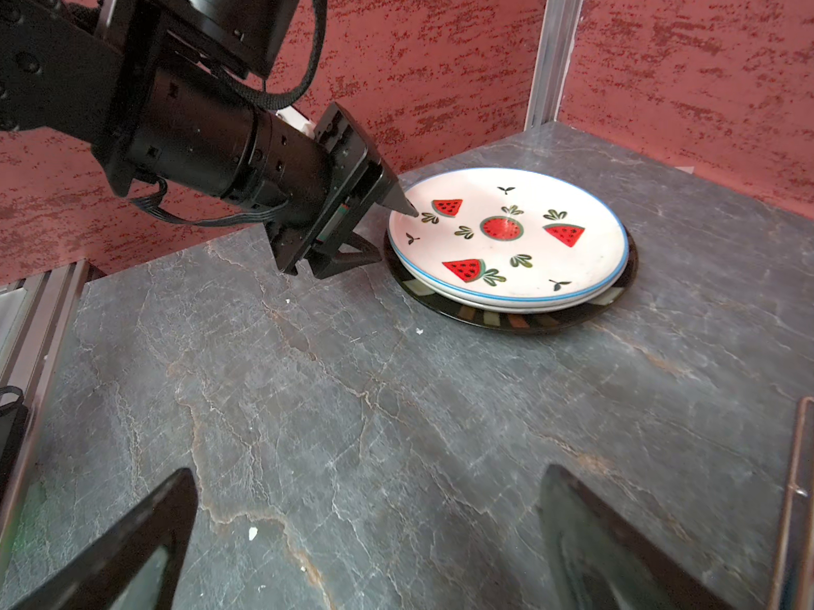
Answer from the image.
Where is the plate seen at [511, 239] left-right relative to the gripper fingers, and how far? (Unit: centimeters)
right: 14.3 centimeters

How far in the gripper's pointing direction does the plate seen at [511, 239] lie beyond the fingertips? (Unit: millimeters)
approx. 249 millimeters

